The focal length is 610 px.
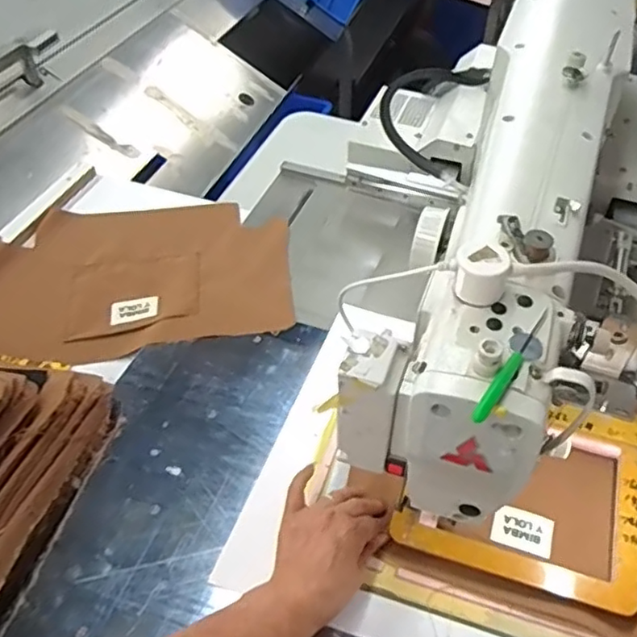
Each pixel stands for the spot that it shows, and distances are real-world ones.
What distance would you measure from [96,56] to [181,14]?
337 millimetres

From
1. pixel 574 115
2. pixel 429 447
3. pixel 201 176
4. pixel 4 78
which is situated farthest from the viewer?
pixel 201 176

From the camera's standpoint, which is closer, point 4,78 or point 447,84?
point 447,84

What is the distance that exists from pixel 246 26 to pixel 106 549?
1551 millimetres

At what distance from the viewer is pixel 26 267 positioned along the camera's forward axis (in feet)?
2.910

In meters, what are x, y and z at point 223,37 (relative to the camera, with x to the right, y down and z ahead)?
(-0.246, -0.746, 1.692)

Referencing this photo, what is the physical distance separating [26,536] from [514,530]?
1.511ft

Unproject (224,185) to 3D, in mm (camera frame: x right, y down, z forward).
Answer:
(-176, -254, 1210)

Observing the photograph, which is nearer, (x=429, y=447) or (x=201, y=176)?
(x=429, y=447)

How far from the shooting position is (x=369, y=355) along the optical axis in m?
0.436

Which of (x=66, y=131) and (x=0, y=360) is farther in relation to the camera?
(x=66, y=131)

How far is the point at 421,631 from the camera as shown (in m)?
0.541

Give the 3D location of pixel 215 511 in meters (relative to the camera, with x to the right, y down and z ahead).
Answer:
(-0.101, 0.193, 0.623)

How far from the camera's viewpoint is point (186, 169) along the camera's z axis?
4.691ft

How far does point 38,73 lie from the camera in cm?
127.8

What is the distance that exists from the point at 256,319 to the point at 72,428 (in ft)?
0.813

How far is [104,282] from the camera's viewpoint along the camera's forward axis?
0.868 m

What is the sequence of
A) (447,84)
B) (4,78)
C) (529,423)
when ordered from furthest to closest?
1. (4,78)
2. (447,84)
3. (529,423)

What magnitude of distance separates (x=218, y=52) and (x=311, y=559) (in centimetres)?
148.2

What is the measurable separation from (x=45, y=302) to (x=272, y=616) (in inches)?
21.24

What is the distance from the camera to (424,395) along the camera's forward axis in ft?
1.366

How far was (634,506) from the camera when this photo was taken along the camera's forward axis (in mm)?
589

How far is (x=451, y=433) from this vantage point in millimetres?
425
